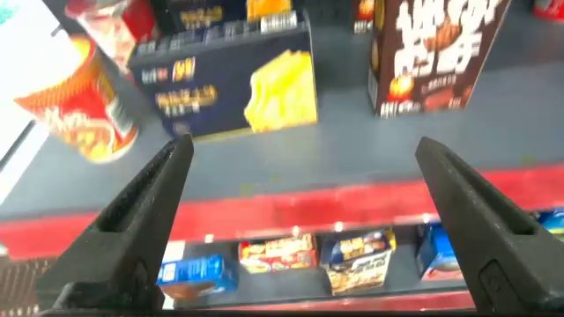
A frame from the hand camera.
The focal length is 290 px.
Relative to the camera, the surface at (228, 94) sits at a depth of 27.2cm.
Checking the surface at (518, 269) against the surface at (301, 55), the farther from the camera turns out to be the surface at (301, 55).
The estimated depth of the surface at (246, 51) from the camera is 24.3cm.
The camera sees the surface at (197, 223) at a depth of 27.8cm.
